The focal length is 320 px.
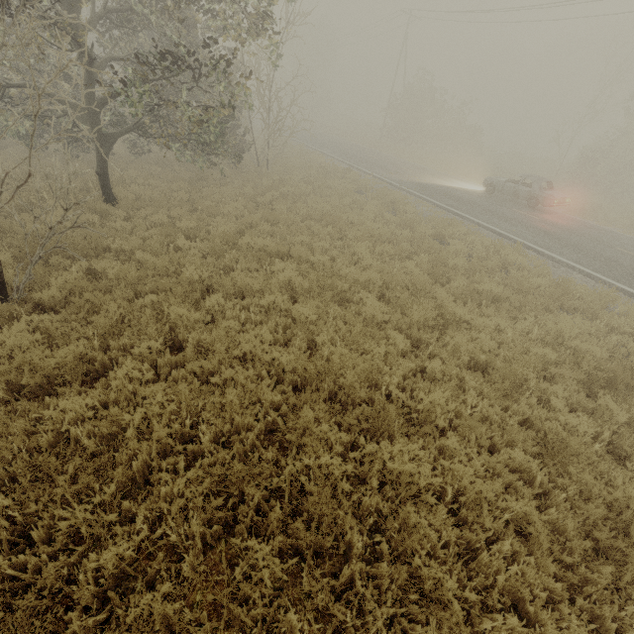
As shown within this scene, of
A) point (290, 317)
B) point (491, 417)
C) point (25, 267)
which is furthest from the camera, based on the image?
point (25, 267)

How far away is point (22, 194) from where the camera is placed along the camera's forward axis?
30.4 ft

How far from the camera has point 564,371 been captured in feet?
19.4

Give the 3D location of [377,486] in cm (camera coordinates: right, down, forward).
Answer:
(74, 207, 387)

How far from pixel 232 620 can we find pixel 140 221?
10049 mm

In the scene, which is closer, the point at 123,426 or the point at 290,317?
the point at 123,426

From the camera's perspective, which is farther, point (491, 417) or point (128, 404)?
point (491, 417)

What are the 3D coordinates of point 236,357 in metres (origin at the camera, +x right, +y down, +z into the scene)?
(-1.43, 0.71, 5.61)

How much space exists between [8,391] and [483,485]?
6.48 meters

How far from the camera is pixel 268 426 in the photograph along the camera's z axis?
4617 mm

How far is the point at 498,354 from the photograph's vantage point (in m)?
6.46

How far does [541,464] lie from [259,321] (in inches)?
204

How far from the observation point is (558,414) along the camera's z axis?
4.98 metres

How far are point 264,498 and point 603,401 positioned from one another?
18.3 feet

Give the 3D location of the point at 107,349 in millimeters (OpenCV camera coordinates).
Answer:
(-3615, 555, 5469)

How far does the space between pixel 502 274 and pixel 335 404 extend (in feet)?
23.8

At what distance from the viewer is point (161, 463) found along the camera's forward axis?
12.6 feet

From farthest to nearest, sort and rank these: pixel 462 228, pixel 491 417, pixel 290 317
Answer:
pixel 462 228 → pixel 290 317 → pixel 491 417

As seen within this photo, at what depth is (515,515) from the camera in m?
3.75

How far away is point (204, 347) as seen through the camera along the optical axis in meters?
5.76

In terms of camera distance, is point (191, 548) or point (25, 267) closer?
point (191, 548)
